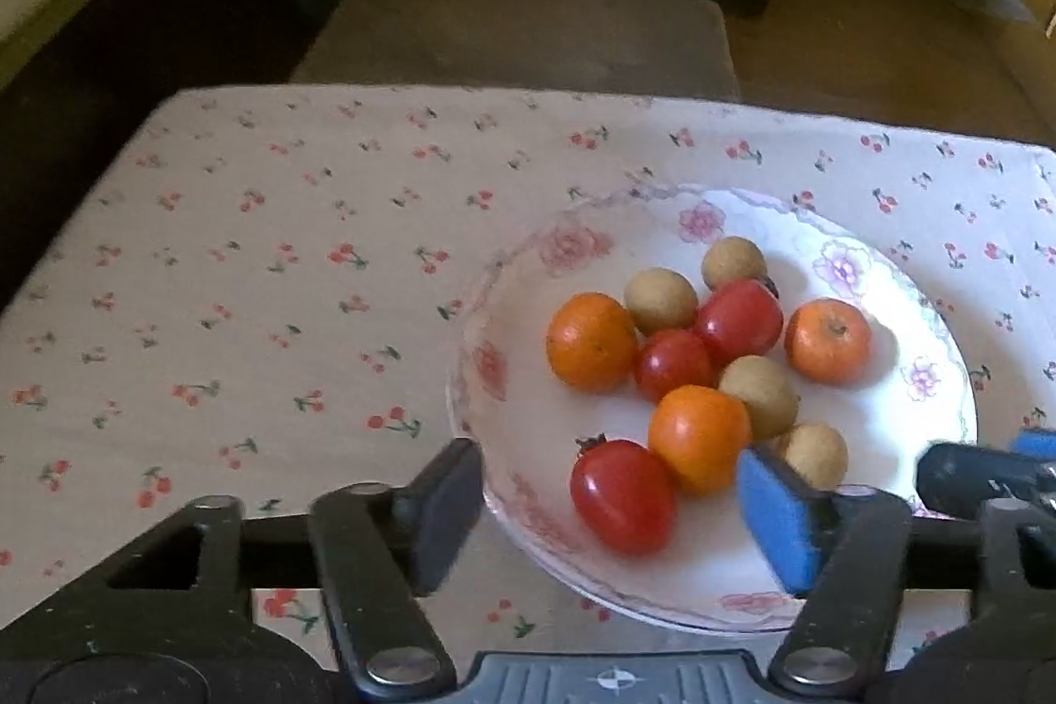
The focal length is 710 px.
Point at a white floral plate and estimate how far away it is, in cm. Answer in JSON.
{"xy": [709, 582], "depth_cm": 20.4}
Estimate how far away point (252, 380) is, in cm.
24.1
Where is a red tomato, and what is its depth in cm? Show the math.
Position in the image: (619, 484)
Opposite edges: (615, 551), (631, 440)
Apparent span = √((631 - 615)² + (551 - 440)²) = 112 px
True span ≈ 3.4 cm
Depth = focal length × true span / apparent span = 710 × 3.4 / 112 = 21.6 cm
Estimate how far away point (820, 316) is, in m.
0.255
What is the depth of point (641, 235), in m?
0.286
